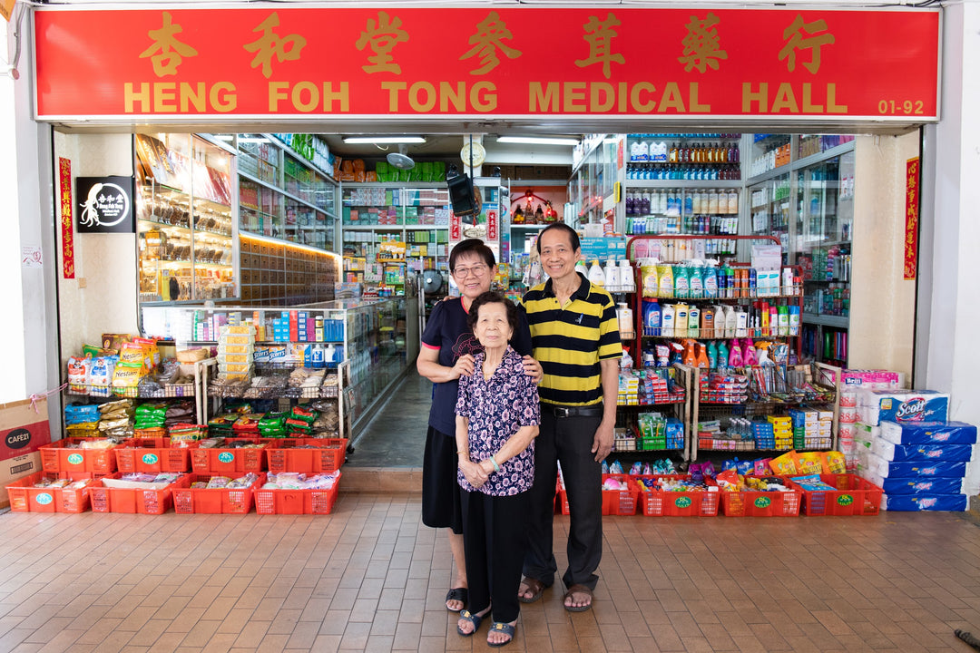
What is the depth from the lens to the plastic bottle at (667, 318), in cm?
476.2
